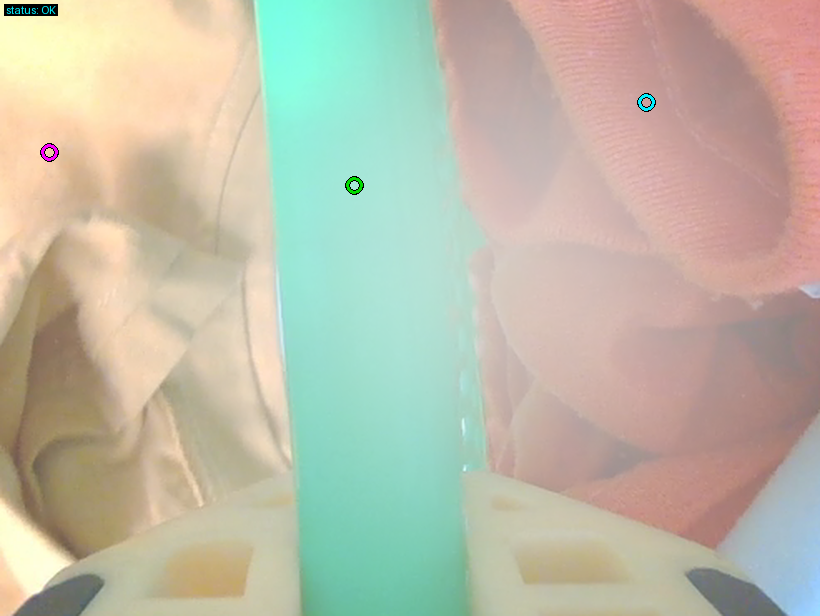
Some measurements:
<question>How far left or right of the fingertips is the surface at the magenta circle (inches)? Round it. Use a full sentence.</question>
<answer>To line the gripper up with the surface at the magenta circle, it needs to move 4 inches left.</answer>
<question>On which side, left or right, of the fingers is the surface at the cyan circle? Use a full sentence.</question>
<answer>The surface at the cyan circle is positioned to the gripper's right.</answer>
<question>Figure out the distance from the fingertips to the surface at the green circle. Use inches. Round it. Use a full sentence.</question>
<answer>From the fingertips, the distance to the surface at the green circle comes to 2 inches.</answer>
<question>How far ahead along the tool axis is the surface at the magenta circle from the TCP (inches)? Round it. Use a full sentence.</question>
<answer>Along the tool axis, the surface at the magenta circle sits beyond the tool tip by 4 inches.</answer>
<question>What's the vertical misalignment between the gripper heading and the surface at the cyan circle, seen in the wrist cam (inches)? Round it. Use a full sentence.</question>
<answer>The TCP, moving up or down in the tool frame to center on the surface at the cyan circle, needs to go 2 inches up.</answer>
